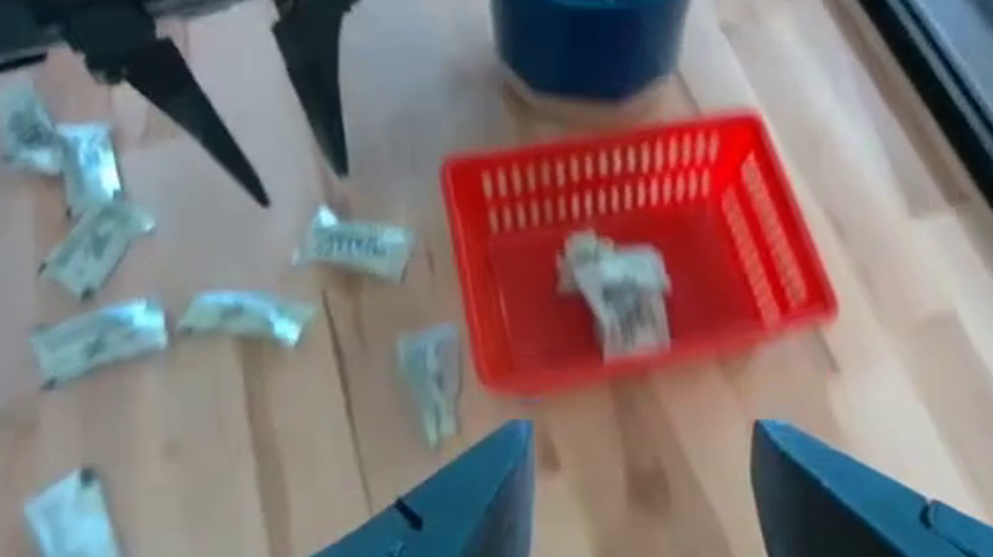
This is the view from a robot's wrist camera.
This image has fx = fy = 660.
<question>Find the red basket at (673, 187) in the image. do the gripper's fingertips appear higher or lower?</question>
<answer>lower</answer>
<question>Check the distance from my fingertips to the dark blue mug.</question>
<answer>0.260m</answer>
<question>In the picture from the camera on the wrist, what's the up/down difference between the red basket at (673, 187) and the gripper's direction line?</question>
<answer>up by 0.011m</answer>
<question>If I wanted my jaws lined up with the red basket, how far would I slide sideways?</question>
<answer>right by 0.029m</answer>
